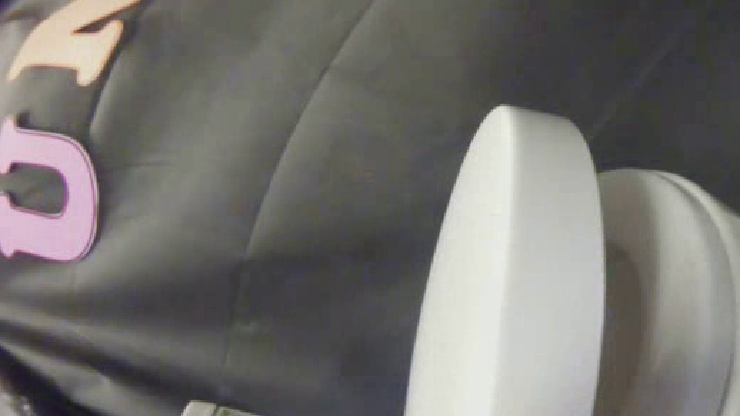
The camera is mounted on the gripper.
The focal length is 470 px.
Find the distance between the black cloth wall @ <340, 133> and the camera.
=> 65.7 cm
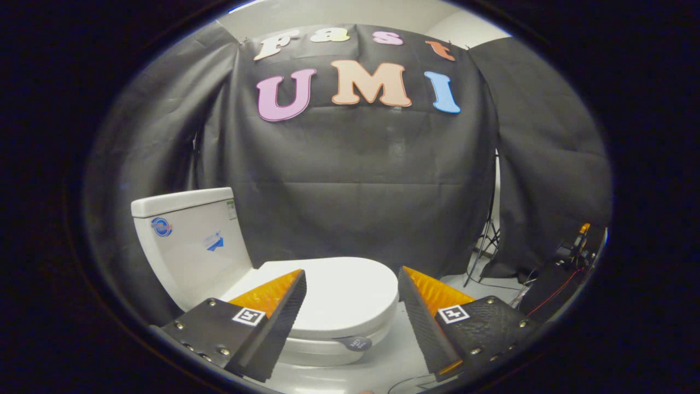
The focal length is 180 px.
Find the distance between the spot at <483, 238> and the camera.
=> 85.2 cm
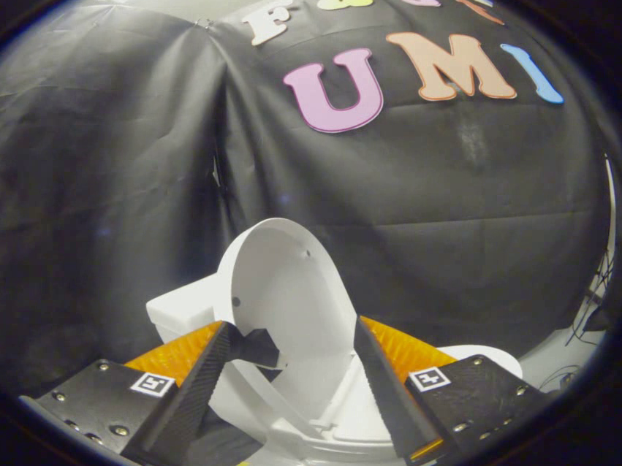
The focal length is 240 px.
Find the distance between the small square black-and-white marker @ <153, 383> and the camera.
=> 5.9 cm
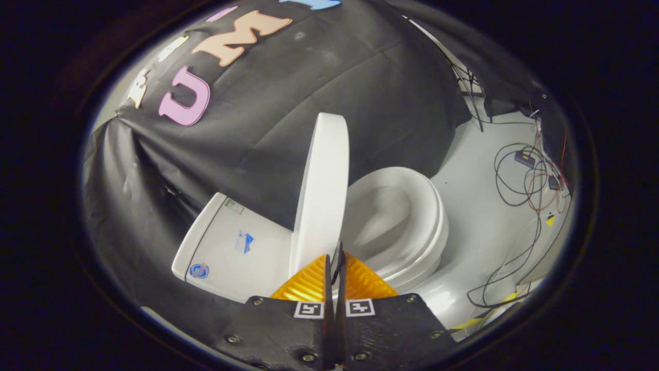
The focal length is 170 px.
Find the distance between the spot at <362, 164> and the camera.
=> 71.0 cm
